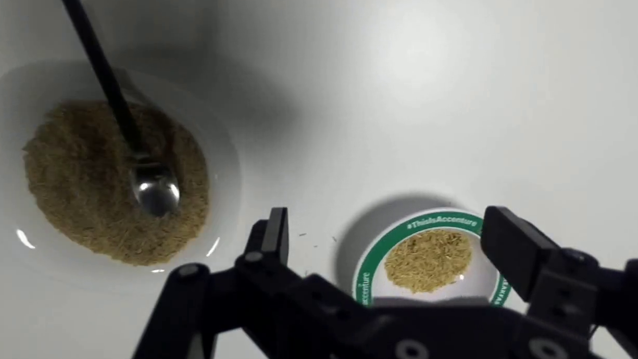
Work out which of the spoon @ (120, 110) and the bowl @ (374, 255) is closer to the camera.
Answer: the spoon
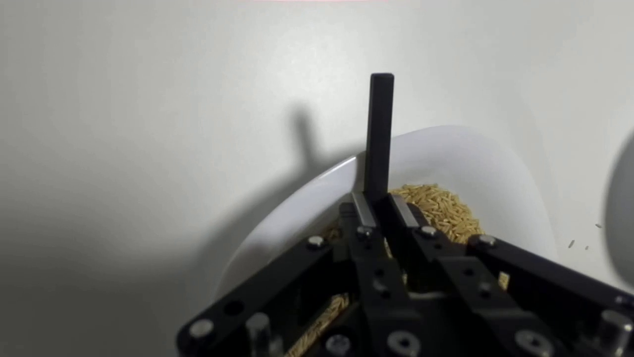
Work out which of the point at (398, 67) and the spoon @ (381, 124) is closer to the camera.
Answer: the spoon @ (381, 124)
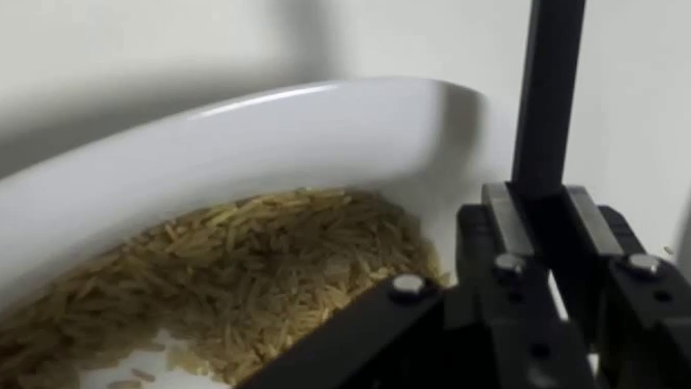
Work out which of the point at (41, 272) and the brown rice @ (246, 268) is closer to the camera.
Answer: the point at (41, 272)
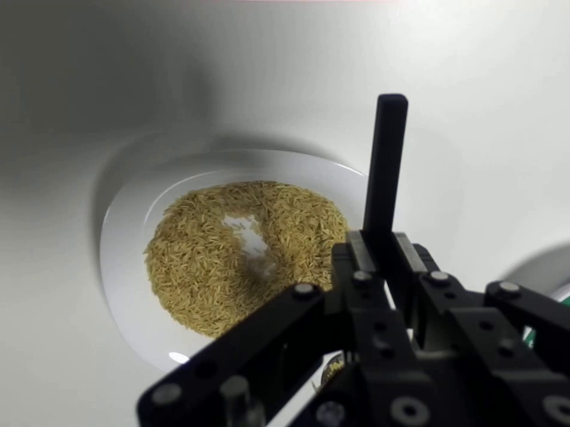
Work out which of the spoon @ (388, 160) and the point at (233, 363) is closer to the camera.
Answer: the point at (233, 363)
